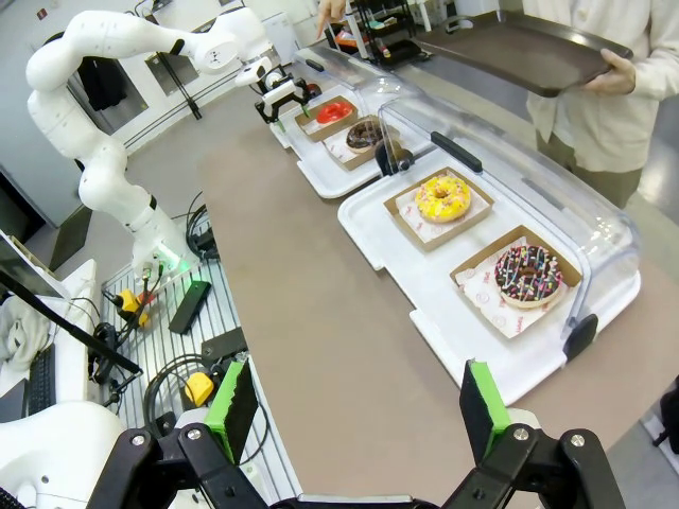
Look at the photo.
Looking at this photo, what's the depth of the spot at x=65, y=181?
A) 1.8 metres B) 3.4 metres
B

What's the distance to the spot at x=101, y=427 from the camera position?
0.3 metres

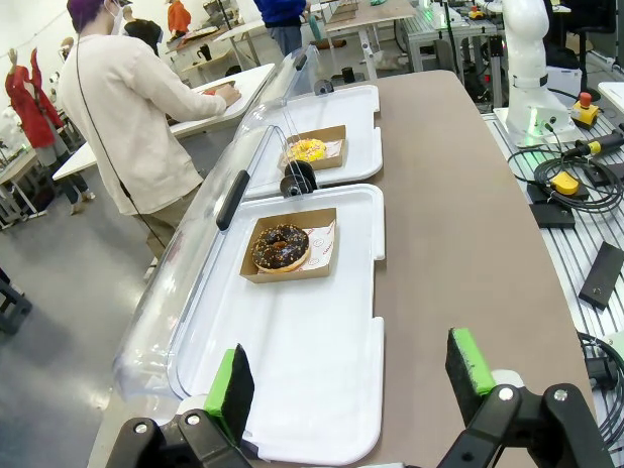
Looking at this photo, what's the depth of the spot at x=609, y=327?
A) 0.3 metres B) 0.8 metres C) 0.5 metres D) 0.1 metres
C

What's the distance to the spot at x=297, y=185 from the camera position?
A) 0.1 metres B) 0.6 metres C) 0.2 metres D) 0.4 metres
B

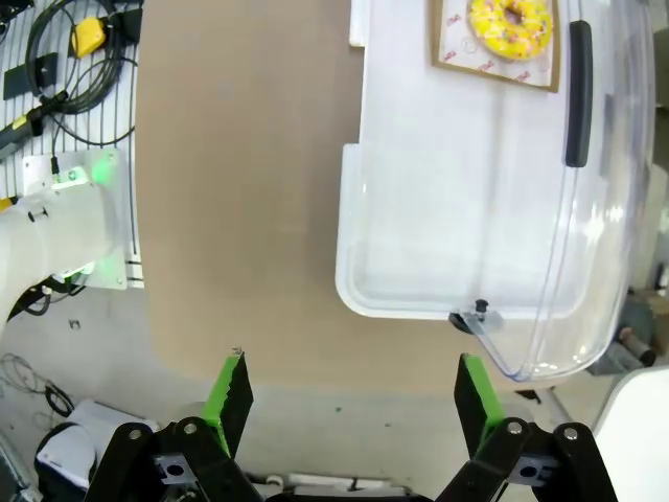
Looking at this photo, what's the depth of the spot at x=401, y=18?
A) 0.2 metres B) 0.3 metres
B

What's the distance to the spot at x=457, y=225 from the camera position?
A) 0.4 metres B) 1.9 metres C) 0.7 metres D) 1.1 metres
A

